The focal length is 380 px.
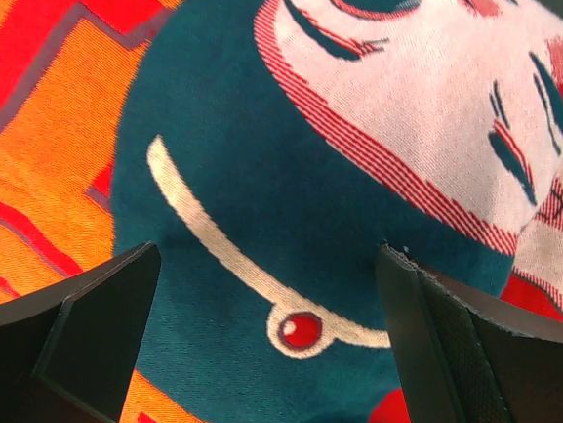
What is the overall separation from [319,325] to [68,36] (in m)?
0.155

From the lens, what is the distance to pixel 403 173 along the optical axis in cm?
13.6

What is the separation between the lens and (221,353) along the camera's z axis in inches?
6.30

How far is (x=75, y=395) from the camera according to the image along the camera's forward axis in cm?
8.7

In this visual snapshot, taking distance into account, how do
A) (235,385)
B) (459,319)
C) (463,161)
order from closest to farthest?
(459,319)
(463,161)
(235,385)

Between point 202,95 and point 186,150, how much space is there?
0.022 m

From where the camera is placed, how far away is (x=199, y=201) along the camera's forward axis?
5.70 inches

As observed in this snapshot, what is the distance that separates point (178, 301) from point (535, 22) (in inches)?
7.18

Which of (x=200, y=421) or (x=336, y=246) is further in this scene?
(x=200, y=421)

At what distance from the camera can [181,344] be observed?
0.162 meters

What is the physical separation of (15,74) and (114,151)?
2.35 inches

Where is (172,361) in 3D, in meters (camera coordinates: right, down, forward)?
(-0.048, 0.066, 0.166)

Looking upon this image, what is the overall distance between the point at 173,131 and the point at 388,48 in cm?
8.6

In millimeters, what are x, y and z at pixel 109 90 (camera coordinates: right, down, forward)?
(-68, -48, 148)

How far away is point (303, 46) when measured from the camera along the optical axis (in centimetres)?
14.0

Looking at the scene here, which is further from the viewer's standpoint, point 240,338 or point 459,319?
point 240,338

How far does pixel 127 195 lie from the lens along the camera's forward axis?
149 mm

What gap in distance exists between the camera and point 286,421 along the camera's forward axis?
0.555 ft

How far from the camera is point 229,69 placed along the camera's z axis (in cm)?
14.2

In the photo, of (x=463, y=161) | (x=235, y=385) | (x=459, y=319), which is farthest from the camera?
(x=235, y=385)

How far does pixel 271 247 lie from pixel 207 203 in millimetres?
29

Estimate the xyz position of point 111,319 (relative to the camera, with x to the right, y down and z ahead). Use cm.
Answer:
(-4.7, 3.0, 10.4)

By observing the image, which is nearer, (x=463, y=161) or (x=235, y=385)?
(x=463, y=161)
